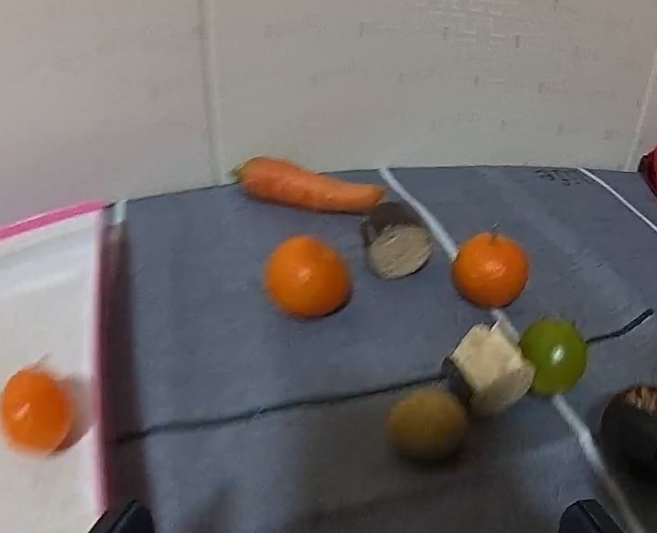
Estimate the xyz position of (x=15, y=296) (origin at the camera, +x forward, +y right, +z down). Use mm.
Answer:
(256, -192, 10)

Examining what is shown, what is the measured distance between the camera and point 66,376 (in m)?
0.20

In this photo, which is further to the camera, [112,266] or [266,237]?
[266,237]

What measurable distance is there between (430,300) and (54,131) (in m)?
0.28

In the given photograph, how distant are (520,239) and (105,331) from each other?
253 mm

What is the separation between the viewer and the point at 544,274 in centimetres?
27.4

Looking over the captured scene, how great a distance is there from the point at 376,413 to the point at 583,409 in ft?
0.31

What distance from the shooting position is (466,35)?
13.05 inches

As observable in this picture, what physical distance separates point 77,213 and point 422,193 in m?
0.24

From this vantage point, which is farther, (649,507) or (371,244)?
(371,244)

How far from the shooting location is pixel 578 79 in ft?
1.21

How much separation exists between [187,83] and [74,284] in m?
0.15

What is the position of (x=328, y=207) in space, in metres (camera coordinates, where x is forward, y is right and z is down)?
(0.316, 0.000, -0.038)

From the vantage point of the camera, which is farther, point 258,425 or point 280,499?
point 258,425

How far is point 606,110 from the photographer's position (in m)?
0.39

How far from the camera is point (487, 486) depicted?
0.16 meters

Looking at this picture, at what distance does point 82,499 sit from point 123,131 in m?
0.25

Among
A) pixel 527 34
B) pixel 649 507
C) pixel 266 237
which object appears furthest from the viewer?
pixel 527 34

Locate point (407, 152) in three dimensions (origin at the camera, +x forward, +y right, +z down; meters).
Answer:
(0.381, 0.062, -0.092)

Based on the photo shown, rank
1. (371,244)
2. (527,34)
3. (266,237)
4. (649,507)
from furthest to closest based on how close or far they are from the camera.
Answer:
(527,34), (266,237), (371,244), (649,507)

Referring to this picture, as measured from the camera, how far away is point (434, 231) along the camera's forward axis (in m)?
0.31

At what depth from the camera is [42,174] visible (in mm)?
311

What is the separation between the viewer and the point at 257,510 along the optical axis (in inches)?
6.07
